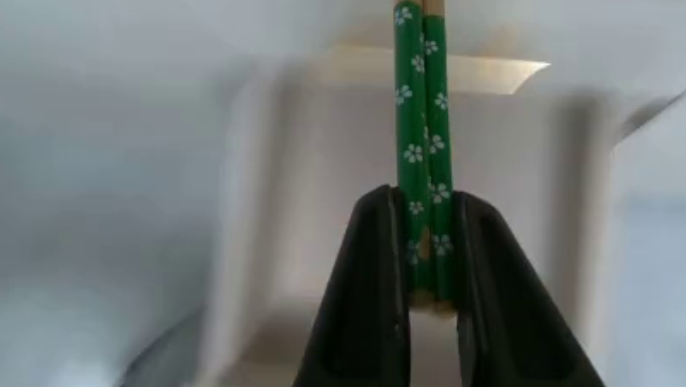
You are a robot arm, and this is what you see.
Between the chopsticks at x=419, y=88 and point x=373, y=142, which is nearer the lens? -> chopsticks at x=419, y=88
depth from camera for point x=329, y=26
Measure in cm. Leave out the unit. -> 38.8
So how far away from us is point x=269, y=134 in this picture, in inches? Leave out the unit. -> 21.8
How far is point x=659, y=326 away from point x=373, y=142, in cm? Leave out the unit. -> 61.7
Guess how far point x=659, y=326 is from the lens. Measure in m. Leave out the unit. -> 0.889
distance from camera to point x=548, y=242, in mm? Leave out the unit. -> 595
